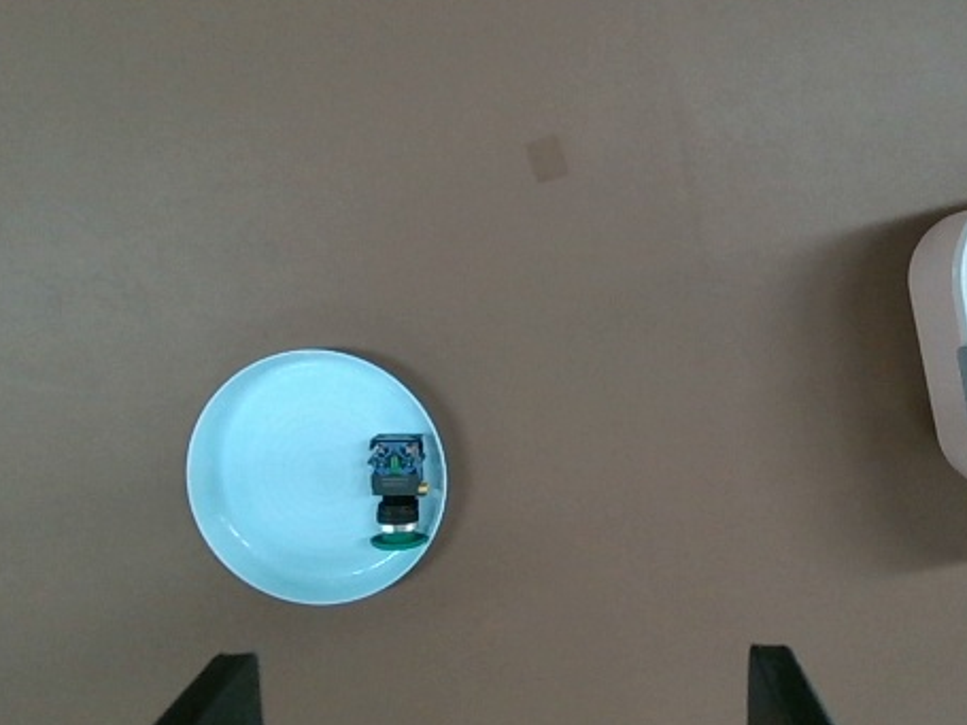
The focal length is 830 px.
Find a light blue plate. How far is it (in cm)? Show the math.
Position in the image: (279, 470)
Edges: (316, 351), (316, 602)
Size in the image = 602 - 351 = 251 px
Actual size ≈ 18.2 cm
Depth = focal length · actual size / size in the image = 830 · 18.2 / 251 = 60.2 cm
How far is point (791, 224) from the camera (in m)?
0.58
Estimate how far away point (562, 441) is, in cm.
59.6
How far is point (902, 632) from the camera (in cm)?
60.9
